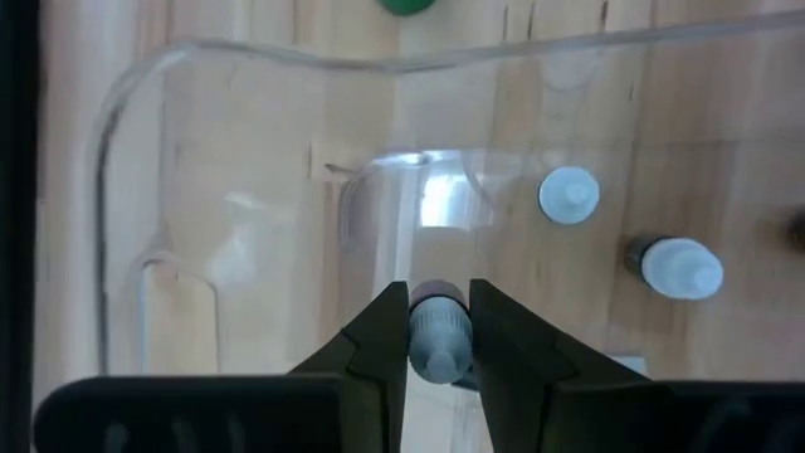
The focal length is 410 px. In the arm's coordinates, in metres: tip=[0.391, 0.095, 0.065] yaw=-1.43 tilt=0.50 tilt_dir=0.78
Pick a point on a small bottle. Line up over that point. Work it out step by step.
Small bottle: pixel (672, 262)
Spot straight below the gripper: (443, 301)
Offset right in the picture ≈ 0.062 m
Offset up in the picture ≈ 0.010 m
Picture right, in the arm's axes = (cos(yaw), sin(yaw)) = (cos(-1.43), sin(-1.43)) = (0.140, -0.990)
Picture up, in the arm's axes = (-sin(yaw), cos(yaw)) = (0.990, 0.140)
Move = offset right × picture right + offset up × picture up = 0.062 × (0.140, -0.990) + 0.010 × (0.990, 0.140) = (0.019, -0.060) m
Goal = tip + move = (0.391, 0.095) + (0.019, -0.060) = (0.410, 0.035) m
Distance to move = √(0.019² + (-0.060)²) = 0.063 m
Lined up already (within 0.02 m)? 0.063 ≥ 0.02, so no
